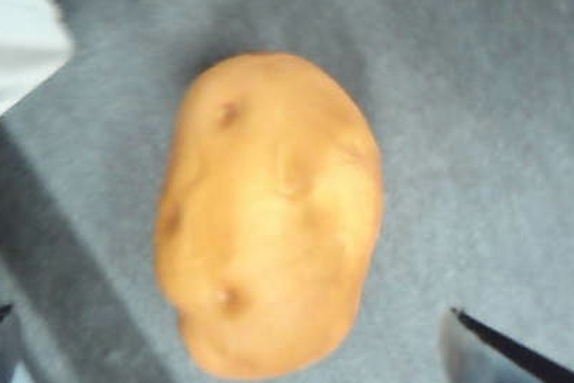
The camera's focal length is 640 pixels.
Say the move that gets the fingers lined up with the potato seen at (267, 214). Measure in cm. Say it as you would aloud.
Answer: one centimetre to the right, one centimetre up
